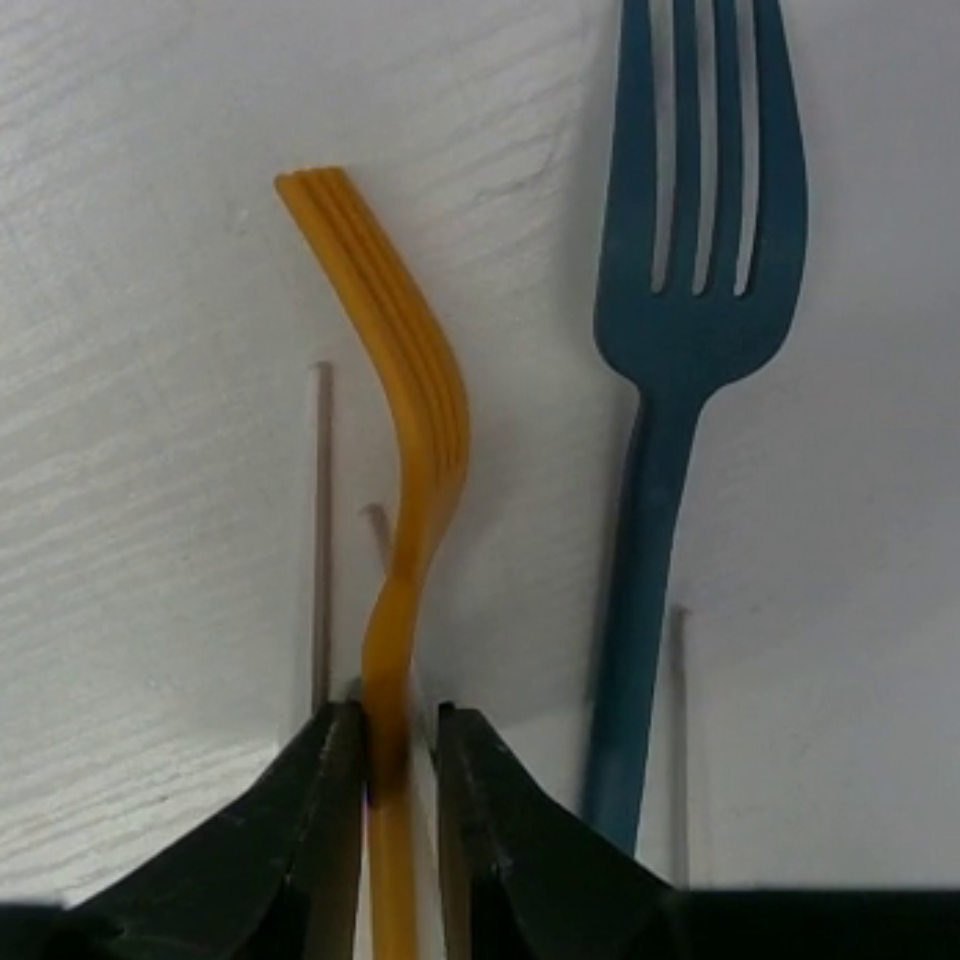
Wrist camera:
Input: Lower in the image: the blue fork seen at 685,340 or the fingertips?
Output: The fingertips
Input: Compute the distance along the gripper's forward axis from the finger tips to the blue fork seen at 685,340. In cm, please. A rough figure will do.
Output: 3 centimetres
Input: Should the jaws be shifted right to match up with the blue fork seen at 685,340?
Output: Yes
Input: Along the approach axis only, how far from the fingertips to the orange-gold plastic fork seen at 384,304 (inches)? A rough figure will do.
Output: 1 inch
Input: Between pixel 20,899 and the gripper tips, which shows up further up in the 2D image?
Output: The gripper tips
